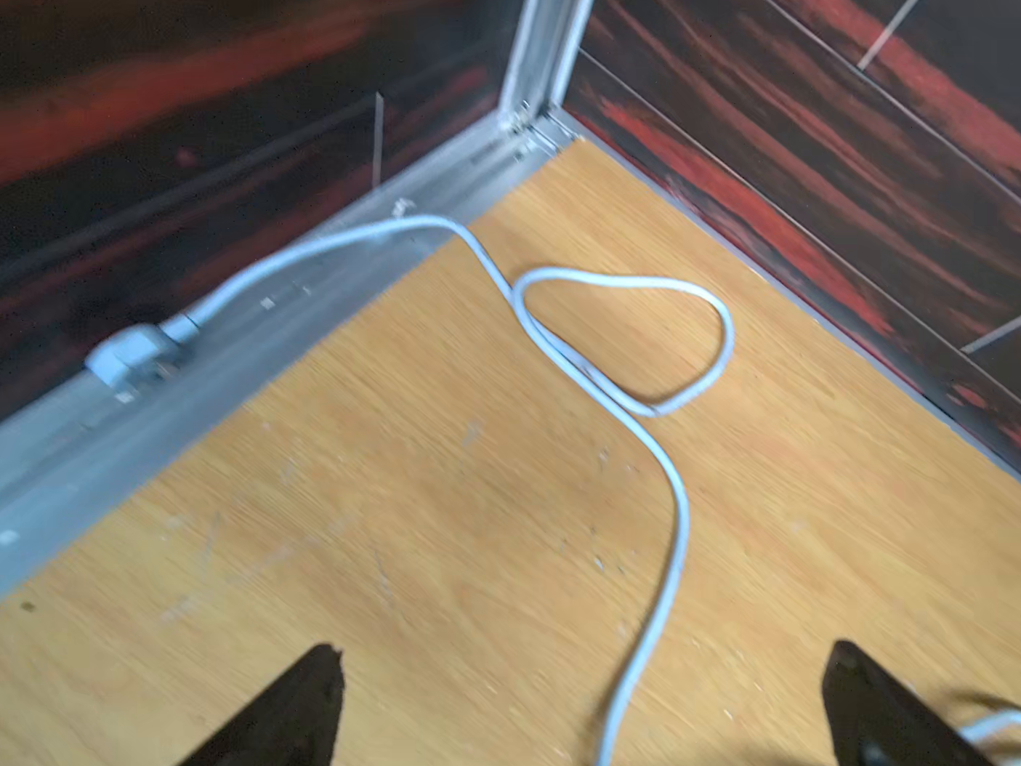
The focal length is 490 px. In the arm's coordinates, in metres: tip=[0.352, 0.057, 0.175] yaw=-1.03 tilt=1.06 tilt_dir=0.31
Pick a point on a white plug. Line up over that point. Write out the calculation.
White plug: at (137, 356)
Spot straight below the gripper: (438, 690)
Offset right in the image ≈ -0.175 m
Offset up in the image ≈ 0.142 m
Image right, in the arm's axes = (cos(yaw), sin(yaw)) = (cos(-1.03), sin(-1.03)) = (0.515, -0.857)
Image up, in the arm's axes = (-sin(yaw), cos(yaw)) = (0.857, 0.515)
Move = offset right × image right + offset up × image up = -0.175 × (0.515, -0.857) + 0.142 × (0.857, 0.515) = (0.032, 0.223) m
Goal = tip + move = (0.352, 0.057) + (0.032, 0.223) = (0.384, 0.280) m
Length of the move = √(0.032² + 0.223²) = 0.225 m
Already lined up (within 0.02 m)? 0.225 ≥ 0.02, so no
